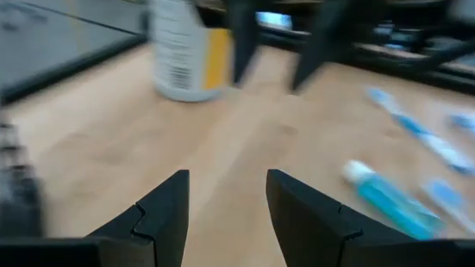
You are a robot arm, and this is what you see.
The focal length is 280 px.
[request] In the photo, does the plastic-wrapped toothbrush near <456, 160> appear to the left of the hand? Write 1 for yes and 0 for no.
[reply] 0
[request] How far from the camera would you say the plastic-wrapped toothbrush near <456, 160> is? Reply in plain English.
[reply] I'd estimate 33.2 centimeters.
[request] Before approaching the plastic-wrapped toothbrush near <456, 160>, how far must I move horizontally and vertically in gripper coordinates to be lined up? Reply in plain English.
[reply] Move 29.6 centimeters to the right and 9.2 centimeters down.
